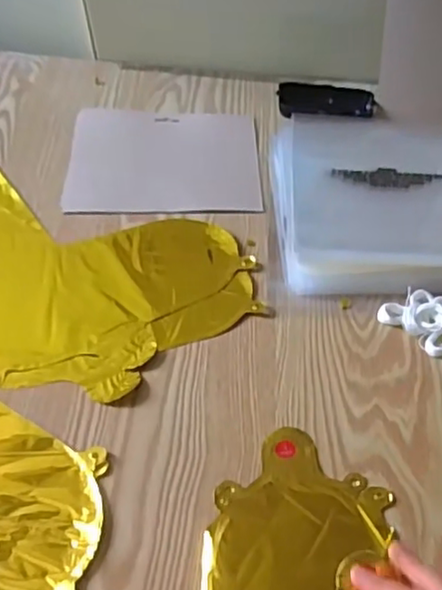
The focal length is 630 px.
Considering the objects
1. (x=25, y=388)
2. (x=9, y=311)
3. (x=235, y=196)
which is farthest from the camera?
(x=235, y=196)

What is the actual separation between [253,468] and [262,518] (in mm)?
43

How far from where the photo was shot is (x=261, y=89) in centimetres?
81.3

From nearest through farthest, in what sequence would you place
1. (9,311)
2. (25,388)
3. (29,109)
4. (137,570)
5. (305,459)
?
1. (137,570)
2. (305,459)
3. (25,388)
4. (9,311)
5. (29,109)

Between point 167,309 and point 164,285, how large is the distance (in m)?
0.028

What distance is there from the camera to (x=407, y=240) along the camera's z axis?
606 mm

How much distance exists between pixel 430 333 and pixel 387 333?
0.038 m

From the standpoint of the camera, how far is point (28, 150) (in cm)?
73.3

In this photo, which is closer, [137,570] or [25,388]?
[137,570]

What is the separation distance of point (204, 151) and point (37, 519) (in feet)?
1.451

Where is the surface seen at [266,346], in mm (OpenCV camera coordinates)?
(40, 45, 535)

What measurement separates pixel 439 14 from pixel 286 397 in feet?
1.608

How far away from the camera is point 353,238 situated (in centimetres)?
61.2

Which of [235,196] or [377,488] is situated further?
[235,196]

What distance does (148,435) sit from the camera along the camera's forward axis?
48.0 centimetres

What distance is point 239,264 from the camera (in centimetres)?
60.0

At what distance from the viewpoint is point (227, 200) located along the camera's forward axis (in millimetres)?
674

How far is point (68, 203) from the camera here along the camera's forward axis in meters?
0.674

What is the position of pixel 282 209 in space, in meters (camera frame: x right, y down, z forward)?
(0.063, -0.081, 0.633)

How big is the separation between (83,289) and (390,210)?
11.94 inches

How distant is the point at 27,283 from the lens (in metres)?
0.599

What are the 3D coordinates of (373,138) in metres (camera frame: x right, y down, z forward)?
(0.170, -0.167, 0.700)
